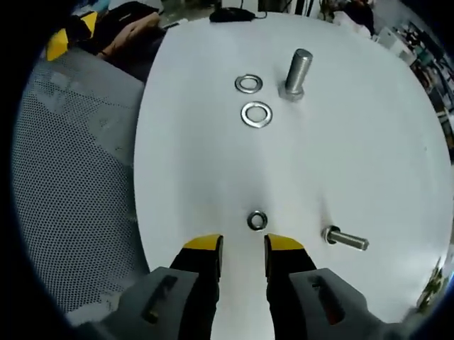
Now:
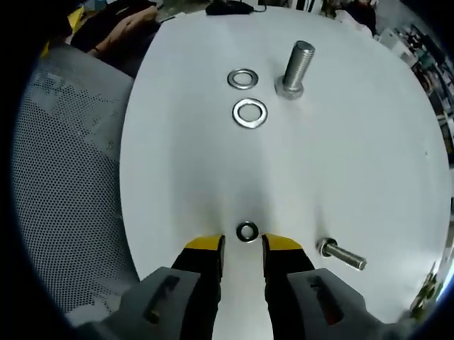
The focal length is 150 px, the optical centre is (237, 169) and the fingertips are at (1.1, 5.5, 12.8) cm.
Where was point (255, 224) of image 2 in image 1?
[265, 214]
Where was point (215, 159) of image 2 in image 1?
[225, 157]
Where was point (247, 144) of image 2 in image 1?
[253, 143]
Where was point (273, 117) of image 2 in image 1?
[277, 118]
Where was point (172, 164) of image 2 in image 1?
[184, 163]
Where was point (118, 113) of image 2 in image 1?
[127, 116]
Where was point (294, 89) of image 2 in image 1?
[296, 92]
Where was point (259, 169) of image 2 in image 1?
[265, 166]
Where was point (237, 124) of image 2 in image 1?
[245, 124]
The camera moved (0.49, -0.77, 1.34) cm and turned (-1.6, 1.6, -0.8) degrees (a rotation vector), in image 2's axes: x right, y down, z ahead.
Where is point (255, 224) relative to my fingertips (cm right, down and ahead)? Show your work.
Same point in image 1: (265, 214)
Lens distortion: too large to triangulate
Depth by eye ~ 12.7 cm
Right of the camera ~ 1.6 cm
Down from the camera ~ 5.0 cm
From the fingertips = (right, down, depth) - fingertips = (1.6, 5.0, 12.7) - (1.1, 5.5, 12.8) = (0.5, -0.5, -0.1) cm
Between the fingers? yes
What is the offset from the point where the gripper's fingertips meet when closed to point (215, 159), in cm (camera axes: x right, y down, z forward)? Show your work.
Same point in image 1: (225, 157)
Lens distortion: small
Without the rotation = (225, 157) rotated by (1.6, -1.6, 0.8) degrees = (221, 153)
Disparity in x = 221 - 215 = 6 px, too small to triangulate
Depth by eye ~ 14.0 cm
Right of the camera = (x - centre x) * depth / focal length = (215 - 237) * 14.0 / 150 = -2.1 cm
Down from the camera = (y - centre y) * depth / focal length = (159 - 169) * 14.0 / 150 = -0.9 cm
From the fingertips = (right, down, depth) - fingertips = (-2.1, -0.9, 14.0) - (1.1, 5.5, 12.8) = (-3.2, -6.4, 1.2) cm
Between the fingers? no
